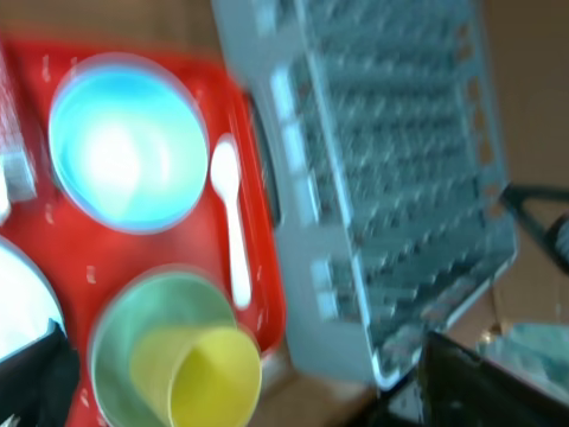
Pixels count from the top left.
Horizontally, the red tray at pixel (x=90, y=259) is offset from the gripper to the left.
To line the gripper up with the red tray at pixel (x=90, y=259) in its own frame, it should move 12 cm to the left and 9 cm down.
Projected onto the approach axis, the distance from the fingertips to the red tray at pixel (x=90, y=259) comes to 17 cm.
